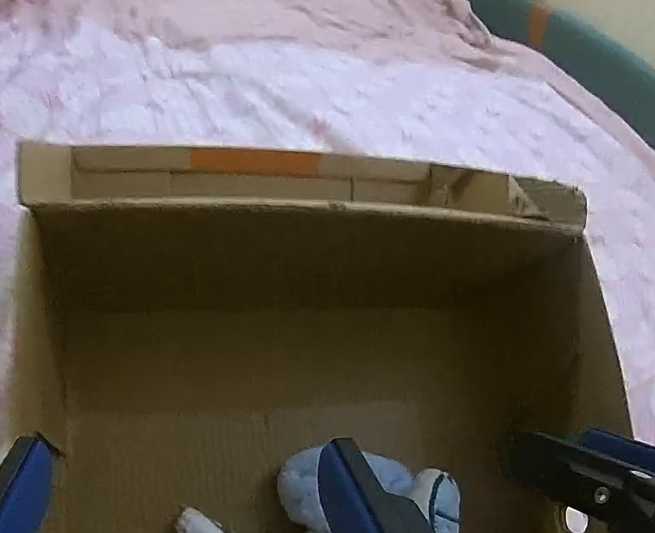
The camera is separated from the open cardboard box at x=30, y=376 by 160 mm.
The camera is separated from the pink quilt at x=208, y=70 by 730 mm.
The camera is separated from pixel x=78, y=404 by 240 mm.
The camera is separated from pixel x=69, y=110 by 506 mm.
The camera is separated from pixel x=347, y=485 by 100 mm.
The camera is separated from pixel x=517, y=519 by 288 mm.
